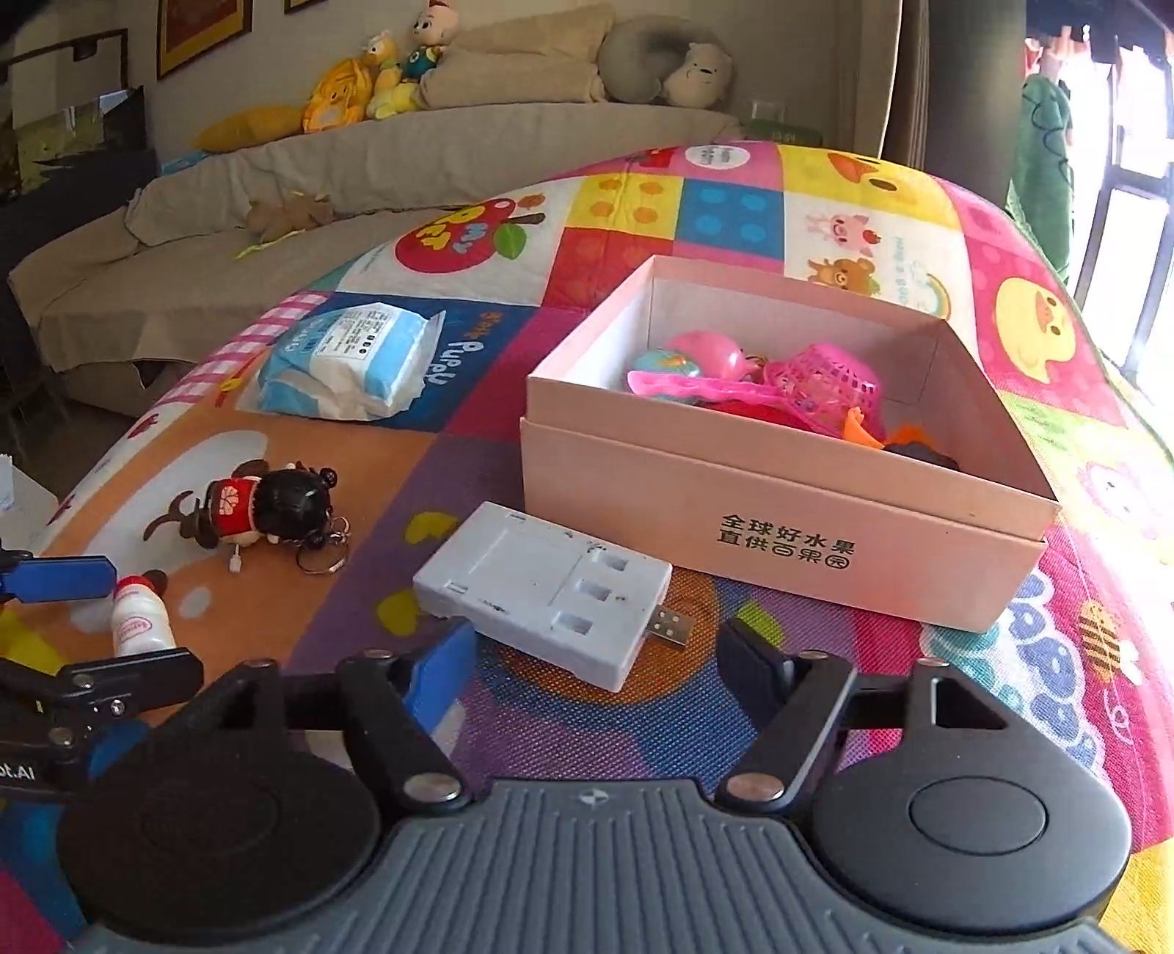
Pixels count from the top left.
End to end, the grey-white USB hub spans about 9cm.
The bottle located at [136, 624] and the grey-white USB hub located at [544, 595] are 15cm apart.
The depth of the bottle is 14cm.
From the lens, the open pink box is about 18cm away.
